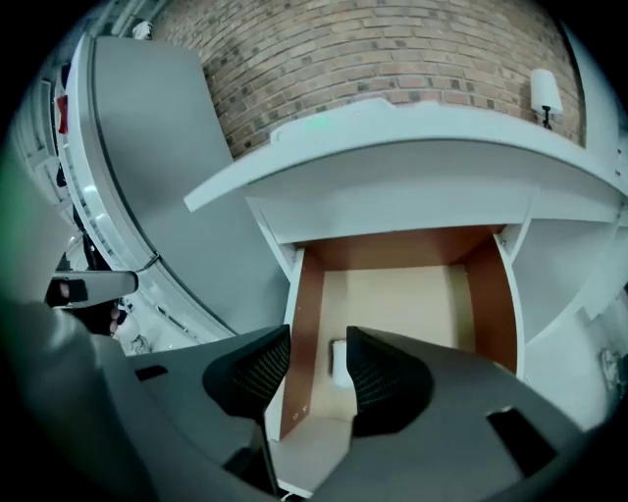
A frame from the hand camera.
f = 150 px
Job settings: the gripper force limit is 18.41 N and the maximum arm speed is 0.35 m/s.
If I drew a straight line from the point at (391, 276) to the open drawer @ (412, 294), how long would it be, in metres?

about 0.047 m

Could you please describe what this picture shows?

The picture shows a dark two-fingered gripper reaching over an open drawer with a small white item inside, beneath a white furniture top and in front of a brick-patterned wall, with a grey surface to the left.

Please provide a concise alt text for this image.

A wrist-camera view of a two-fingered gripper above an open drawer containing a small white object, with a brick wall behind.

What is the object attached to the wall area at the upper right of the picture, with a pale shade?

It appears to be a small lamp with a white shade.

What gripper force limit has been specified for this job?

18.41 N

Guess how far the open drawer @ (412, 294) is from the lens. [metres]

about 0.217 m

